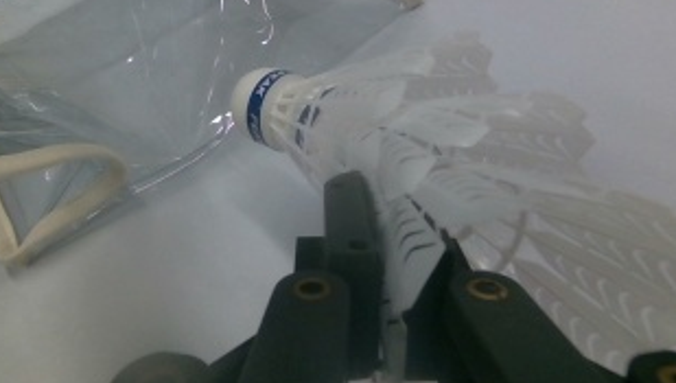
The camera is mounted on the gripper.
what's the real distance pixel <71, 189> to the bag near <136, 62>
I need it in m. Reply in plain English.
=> The segment joining pixel <71, 189> and the bag near <136, 62> has a length of 0.100 m.
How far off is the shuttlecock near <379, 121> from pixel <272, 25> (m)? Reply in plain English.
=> The distance of pixel <272, 25> from the shuttlecock near <379, 121> is about 0.160 m.
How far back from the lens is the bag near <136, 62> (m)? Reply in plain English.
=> The bag near <136, 62> appears at a camera distance of 0.283 m.
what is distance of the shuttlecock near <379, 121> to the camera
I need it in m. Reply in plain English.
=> The shuttlecock near <379, 121> lies at roughly 0.147 m from the camera.
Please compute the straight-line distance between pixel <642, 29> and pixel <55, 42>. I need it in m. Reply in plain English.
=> As the crow flies, pixel <642, 29> to pixel <55, 42> is 0.347 m.
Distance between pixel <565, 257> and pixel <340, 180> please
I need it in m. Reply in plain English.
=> Pixel <340, 180> lies at a distance from pixel <565, 257> of about 0.093 m.
